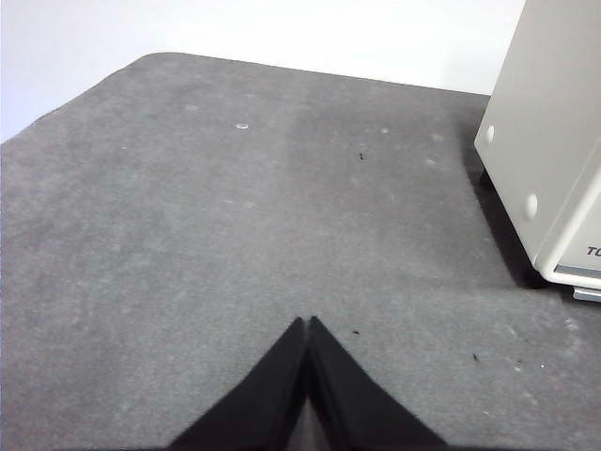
Could you estimate how far the spot at pixel column 551, row 417 is from the camera? Answer: approx. 23.8cm
please estimate depth for the spot at pixel column 519, row 54 Answer: approx. 36.8cm
What is the direct line distance between the spot at pixel column 551, row 417 and the spot at pixel column 308, row 108? Answer: approx. 45.1cm
depth from camera for the spot at pixel column 172, row 369 Answer: approx. 23.8cm
Relative to the spot at pixel column 382, row 207, how far back does the spot at pixel column 482, row 62 sit? Answer: approx. 28.0cm
Looking at this photo, what's the depth of the spot at pixel column 308, row 108? Answer: approx. 57.6cm
